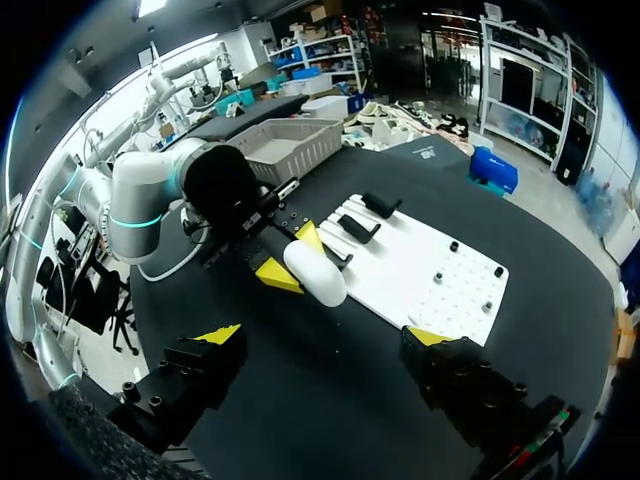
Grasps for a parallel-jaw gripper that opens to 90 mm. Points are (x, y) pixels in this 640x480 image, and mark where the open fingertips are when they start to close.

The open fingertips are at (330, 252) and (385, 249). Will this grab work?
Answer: No

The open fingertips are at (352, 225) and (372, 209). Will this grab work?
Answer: No

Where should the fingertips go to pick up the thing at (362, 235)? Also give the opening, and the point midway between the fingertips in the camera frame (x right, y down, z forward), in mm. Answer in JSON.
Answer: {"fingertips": [[350, 244], [366, 226]], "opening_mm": 41, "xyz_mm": [50, -24, 309]}

